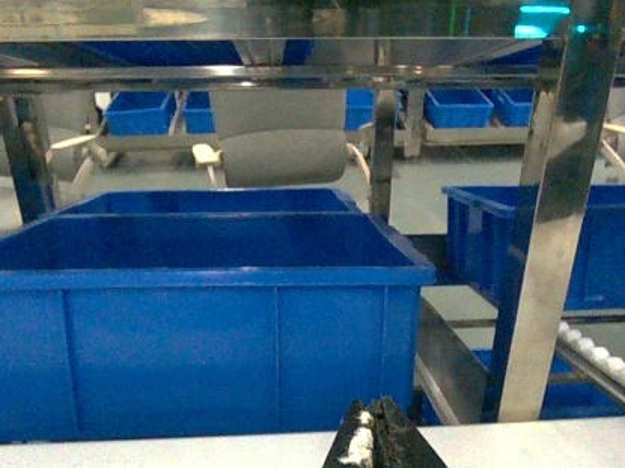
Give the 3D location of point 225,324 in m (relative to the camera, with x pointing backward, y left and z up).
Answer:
(-0.544, 0.078, -0.082)

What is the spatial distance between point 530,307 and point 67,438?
1.435 ft

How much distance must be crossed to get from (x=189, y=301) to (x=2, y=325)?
0.552ft

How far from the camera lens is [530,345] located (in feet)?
1.60

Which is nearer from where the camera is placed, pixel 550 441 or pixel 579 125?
pixel 579 125

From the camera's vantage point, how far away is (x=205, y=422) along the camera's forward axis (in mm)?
569

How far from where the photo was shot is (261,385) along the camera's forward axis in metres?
0.56

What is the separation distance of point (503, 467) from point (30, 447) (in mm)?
386

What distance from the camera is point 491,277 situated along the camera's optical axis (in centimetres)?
97.9

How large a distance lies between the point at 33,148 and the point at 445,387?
2.767ft

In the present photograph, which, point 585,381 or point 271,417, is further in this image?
point 585,381

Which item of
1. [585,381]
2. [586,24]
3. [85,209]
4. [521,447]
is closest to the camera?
[586,24]

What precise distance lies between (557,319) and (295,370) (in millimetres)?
236

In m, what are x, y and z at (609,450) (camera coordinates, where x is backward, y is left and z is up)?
(-0.488, -0.248, -0.181)

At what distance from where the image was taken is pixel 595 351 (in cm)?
79.0

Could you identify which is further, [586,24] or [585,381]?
[585,381]

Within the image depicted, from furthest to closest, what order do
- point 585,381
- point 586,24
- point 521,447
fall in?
point 585,381 > point 521,447 > point 586,24

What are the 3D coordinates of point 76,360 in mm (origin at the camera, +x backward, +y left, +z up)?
(-545, 215, -115)

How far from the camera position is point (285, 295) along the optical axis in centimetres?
54.0

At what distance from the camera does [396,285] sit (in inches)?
21.19

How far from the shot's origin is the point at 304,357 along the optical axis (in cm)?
55.9

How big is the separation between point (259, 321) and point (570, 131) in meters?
0.30

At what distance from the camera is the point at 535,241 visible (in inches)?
17.54
